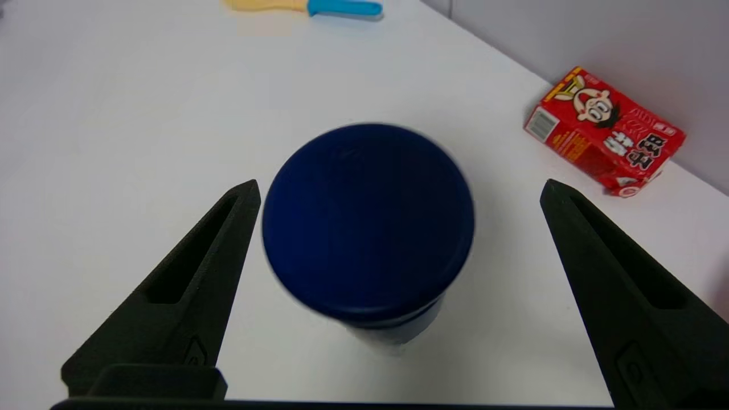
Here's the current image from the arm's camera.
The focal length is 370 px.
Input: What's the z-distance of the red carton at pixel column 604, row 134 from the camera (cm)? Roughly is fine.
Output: It's 26 cm away.
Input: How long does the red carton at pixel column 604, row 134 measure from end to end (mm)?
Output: Roughly 94 mm at its longest.
